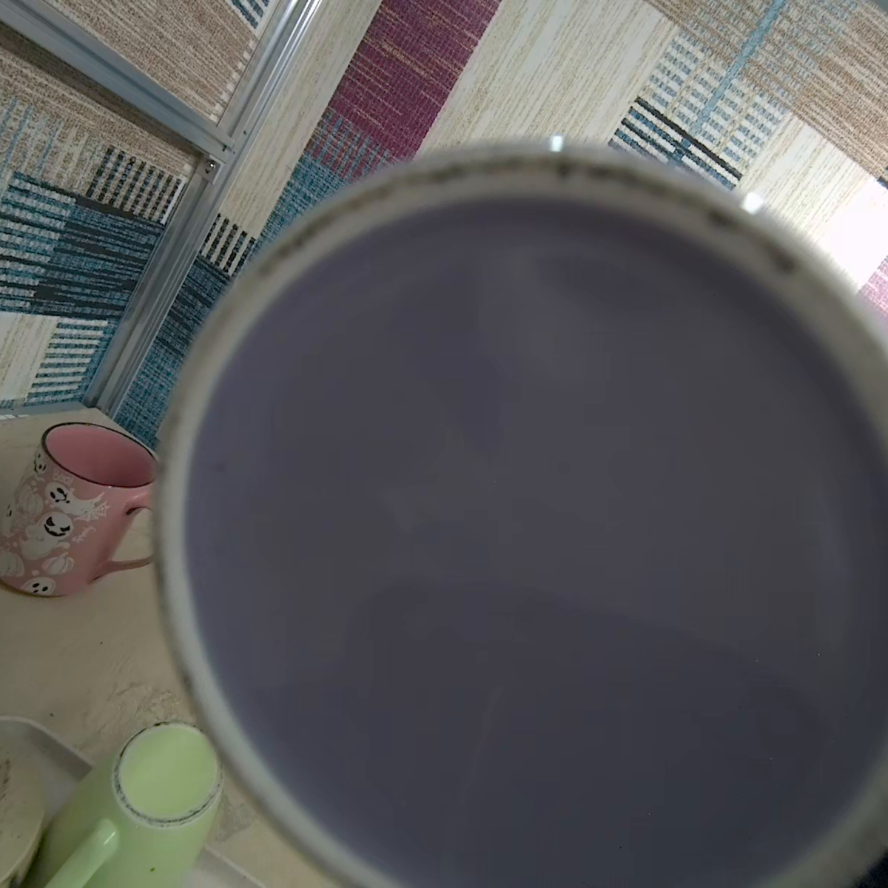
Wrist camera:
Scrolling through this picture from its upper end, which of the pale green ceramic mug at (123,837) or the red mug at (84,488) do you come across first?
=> The red mug.
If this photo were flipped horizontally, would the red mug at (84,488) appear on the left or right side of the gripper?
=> Right.
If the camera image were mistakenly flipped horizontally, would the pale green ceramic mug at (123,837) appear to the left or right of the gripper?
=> Right.
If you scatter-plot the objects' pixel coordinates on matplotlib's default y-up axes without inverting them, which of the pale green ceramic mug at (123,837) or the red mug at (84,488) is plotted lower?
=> The red mug.
